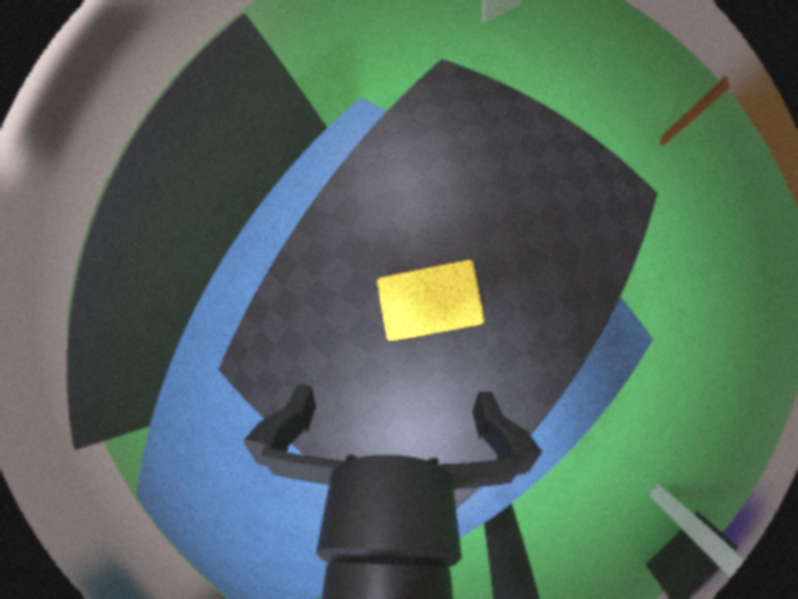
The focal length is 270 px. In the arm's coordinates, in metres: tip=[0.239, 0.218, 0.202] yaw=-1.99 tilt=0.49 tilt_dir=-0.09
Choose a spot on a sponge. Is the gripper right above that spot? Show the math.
Sponge: pixel (430, 300)
Spot straight below the gripper: (415, 362)
Gap right in the image ≈ 0.014 m
Gap up in the image ≈ 0.067 m
Image right, in the arm's axes = (cos(yaw), sin(yaw)) = (cos(-1.99), sin(-1.99)) = (-0.407, -0.913)
Image up, in the arm's axes = (-sin(yaw), cos(yaw)) = (0.913, -0.407)
Move = gap right × image right + gap up × image up = 0.014 × (-0.407, -0.913) + 0.067 × (0.913, -0.407) = (0.055, -0.040) m
New position = tip + move = (0.239, 0.218) + (0.055, -0.040) = (0.294, 0.178) m
Distance to move = √(0.055² + (-0.040)²) = 0.068 m
Lined up (within 0.02 m)? 0.068 ≥ 0.02, so no
